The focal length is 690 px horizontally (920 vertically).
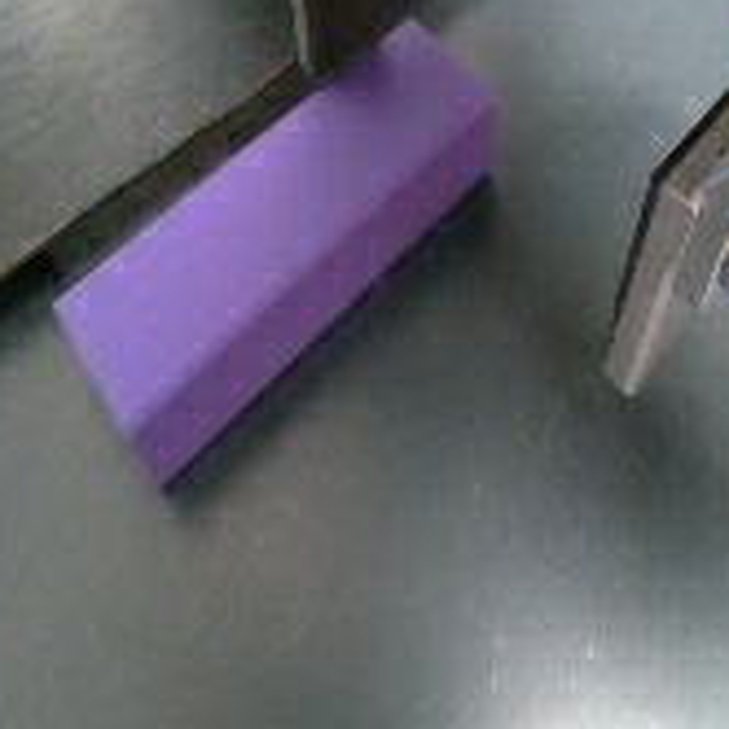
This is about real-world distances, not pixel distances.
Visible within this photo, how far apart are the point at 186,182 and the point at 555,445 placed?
107mm

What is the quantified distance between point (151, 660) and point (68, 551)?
0.026 metres

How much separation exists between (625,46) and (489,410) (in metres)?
0.102

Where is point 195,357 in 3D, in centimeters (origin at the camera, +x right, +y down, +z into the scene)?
(-3.2, -0.1, 13.7)

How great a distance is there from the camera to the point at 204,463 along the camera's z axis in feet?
0.492

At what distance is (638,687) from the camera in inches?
4.86

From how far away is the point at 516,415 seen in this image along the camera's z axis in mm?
148

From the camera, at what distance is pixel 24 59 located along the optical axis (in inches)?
6.39

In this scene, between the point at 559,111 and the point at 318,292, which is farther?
the point at 559,111

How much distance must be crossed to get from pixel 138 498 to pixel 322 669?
4.8 centimetres

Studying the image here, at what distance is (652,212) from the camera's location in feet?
0.360

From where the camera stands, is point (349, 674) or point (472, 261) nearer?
point (349, 674)

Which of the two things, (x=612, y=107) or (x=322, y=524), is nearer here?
(x=322, y=524)

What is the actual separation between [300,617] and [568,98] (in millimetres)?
126

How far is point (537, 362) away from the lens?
15.3cm

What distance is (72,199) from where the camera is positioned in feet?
0.550

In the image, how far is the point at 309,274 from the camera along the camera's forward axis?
145 millimetres

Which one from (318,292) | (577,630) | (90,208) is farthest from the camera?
(90,208)

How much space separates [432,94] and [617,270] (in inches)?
2.15

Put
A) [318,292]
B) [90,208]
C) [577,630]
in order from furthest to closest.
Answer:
1. [90,208]
2. [318,292]
3. [577,630]

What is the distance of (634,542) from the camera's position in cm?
13.4

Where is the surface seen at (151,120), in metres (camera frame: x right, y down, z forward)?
(-0.053, -0.046, 0.173)

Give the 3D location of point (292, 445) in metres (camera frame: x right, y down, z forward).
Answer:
(-0.015, 0.013, 0.150)
